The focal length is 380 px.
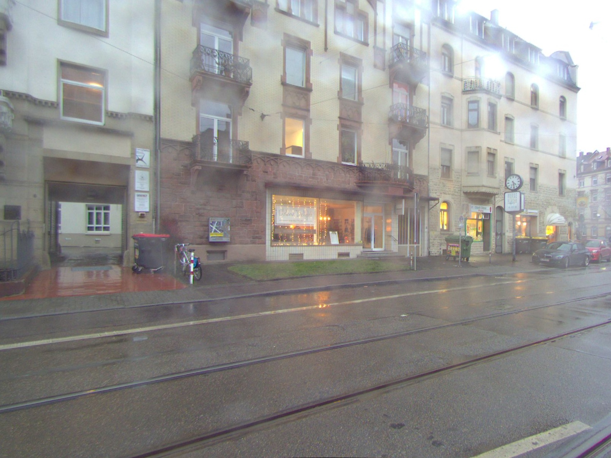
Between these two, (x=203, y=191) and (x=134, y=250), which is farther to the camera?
(x=203, y=191)

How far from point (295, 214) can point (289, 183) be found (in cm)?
180

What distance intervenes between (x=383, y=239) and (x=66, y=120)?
1660 centimetres

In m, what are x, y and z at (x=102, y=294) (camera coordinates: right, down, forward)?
(-4.73, 1.48, 9.13)

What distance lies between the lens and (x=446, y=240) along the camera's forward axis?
21381 millimetres

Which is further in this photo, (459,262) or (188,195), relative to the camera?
(459,262)

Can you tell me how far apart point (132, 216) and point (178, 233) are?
9.48 feet

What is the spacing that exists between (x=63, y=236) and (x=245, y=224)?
25.4 m

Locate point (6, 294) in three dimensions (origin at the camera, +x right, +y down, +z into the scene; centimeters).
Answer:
(-670, 141, 894)

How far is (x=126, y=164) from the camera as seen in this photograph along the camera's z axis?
50.7 feet

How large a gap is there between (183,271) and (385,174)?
13699mm

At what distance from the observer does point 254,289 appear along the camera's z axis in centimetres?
1016

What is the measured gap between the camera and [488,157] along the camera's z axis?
26362mm

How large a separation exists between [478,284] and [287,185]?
1053 centimetres

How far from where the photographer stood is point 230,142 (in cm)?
1682

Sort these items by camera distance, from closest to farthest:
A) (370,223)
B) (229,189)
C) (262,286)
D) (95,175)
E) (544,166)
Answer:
1. (262,286)
2. (95,175)
3. (229,189)
4. (370,223)
5. (544,166)

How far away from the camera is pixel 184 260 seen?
12205 millimetres

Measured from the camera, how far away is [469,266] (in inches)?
690

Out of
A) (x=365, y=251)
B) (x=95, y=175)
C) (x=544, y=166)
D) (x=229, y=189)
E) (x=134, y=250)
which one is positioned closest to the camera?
(x=134, y=250)

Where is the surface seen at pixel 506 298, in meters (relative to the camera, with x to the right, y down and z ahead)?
(4.79, 1.59, 8.63)

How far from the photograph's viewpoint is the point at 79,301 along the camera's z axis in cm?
843

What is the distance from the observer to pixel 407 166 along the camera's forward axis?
22.7 metres

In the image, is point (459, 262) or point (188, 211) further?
point (459, 262)
